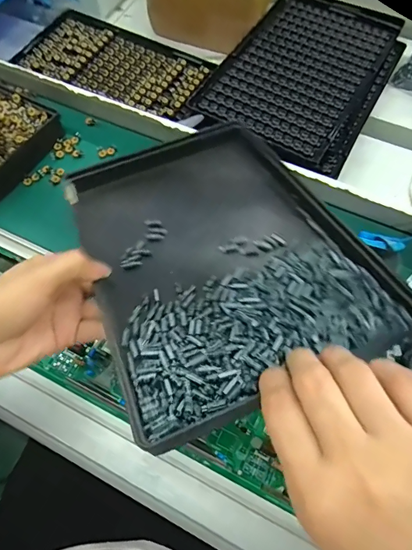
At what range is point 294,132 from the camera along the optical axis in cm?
55.8

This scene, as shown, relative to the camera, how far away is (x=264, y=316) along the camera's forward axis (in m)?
0.268

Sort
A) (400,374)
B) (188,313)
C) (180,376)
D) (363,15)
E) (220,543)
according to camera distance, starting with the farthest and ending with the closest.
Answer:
(363,15) > (220,543) > (188,313) > (180,376) > (400,374)

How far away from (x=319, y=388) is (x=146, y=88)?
58.4 centimetres

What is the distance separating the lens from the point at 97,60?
0.642 metres

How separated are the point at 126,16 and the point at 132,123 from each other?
474mm

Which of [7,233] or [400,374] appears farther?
[7,233]

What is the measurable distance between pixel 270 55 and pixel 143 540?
0.705 meters

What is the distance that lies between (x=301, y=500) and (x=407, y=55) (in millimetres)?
733

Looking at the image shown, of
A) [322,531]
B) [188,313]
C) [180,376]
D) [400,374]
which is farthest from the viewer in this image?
[188,313]

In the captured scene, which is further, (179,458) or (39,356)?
(179,458)

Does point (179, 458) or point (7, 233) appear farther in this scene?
point (7, 233)

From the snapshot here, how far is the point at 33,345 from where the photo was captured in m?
0.278

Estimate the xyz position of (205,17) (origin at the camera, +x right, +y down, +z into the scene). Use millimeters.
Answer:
(0, -443, 659)

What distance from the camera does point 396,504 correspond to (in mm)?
141

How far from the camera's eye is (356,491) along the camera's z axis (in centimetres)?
14.4

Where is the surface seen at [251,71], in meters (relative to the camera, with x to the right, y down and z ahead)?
(0.072, -0.321, 0.606)

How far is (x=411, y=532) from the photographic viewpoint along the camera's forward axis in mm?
140

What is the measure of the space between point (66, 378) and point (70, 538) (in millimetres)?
209

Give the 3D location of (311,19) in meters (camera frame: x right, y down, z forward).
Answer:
(0.178, -0.433, 0.650)

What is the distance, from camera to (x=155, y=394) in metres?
0.240

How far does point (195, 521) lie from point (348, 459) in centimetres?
24.2

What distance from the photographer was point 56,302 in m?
0.302
